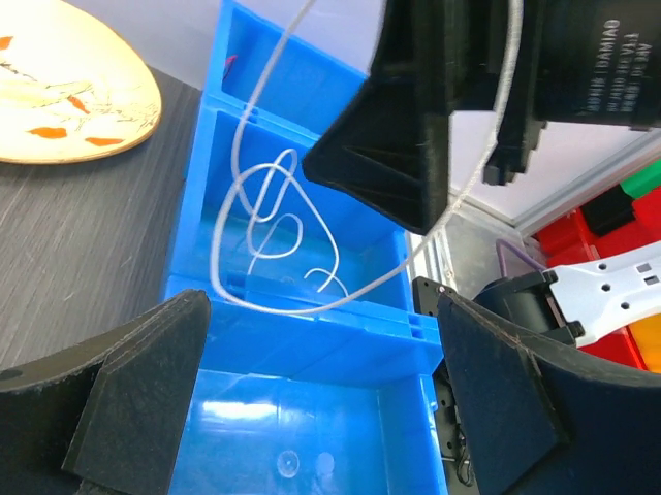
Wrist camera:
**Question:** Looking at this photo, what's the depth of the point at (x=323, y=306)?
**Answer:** around 25 cm

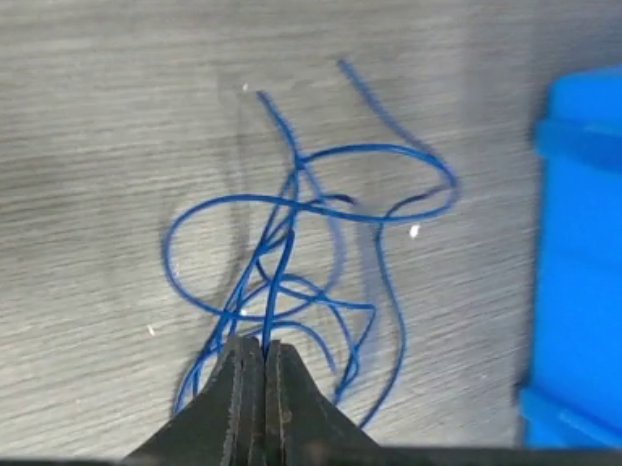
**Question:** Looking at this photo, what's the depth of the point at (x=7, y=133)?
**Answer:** around 17 cm

